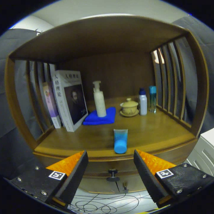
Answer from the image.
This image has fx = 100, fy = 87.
Comparing how far the blue cloth at (110, 116) and the blue tube at (120, 141) are from the camera, the farther is the blue cloth.
The range from the camera to the teal bottle at (152, 98) is 41 centimetres.
The camera is separated from the table at (154, 133) by 26 centimetres.
In the real scene, the lidded tea cup at (129, 107) and the blue cloth at (110, 116) are separated by 9 centimetres, point to point.
